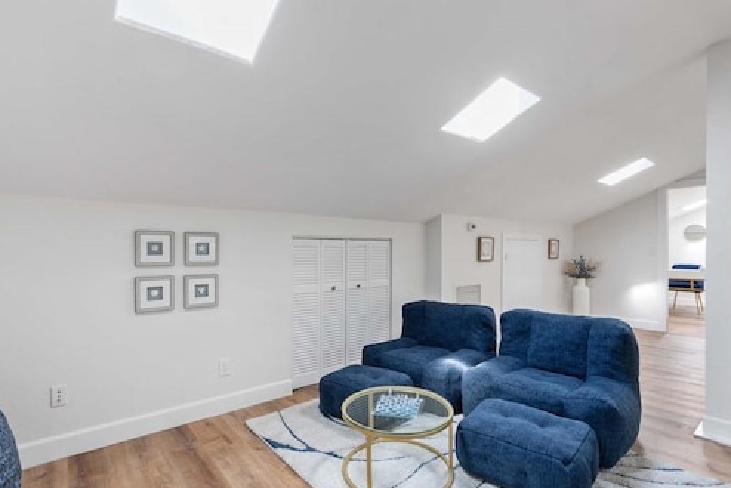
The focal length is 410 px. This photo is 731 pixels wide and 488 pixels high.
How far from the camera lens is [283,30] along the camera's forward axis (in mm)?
1881

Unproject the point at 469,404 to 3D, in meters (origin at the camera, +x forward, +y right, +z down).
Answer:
(2.98, 0.75, 1.15)

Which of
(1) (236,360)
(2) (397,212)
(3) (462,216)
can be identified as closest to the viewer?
(1) (236,360)

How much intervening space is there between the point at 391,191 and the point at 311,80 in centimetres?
171

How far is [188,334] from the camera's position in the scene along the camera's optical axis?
3.06 meters

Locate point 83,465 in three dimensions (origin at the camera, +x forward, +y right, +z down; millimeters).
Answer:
(2439, -1708, 1338)

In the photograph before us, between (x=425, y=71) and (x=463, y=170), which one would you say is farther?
(x=463, y=170)

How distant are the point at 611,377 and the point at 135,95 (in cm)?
327

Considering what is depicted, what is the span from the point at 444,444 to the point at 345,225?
2.17 metres

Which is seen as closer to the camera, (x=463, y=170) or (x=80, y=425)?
(x=80, y=425)

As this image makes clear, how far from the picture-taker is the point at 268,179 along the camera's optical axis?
3045 millimetres

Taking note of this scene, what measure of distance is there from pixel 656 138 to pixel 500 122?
227 centimetres

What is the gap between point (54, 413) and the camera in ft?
8.23

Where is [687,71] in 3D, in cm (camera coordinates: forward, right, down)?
(321, 247, -133)

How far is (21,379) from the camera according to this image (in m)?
2.41

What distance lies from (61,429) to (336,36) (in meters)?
2.87

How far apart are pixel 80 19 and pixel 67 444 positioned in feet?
8.11

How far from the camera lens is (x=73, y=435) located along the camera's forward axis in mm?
2558

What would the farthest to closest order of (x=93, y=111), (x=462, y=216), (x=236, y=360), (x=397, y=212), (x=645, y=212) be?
(x=645, y=212)
(x=462, y=216)
(x=397, y=212)
(x=236, y=360)
(x=93, y=111)

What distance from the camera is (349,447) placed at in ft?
8.67

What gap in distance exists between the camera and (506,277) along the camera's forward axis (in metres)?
5.91

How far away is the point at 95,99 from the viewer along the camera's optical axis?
1.95 m

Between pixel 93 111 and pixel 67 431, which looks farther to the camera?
pixel 67 431
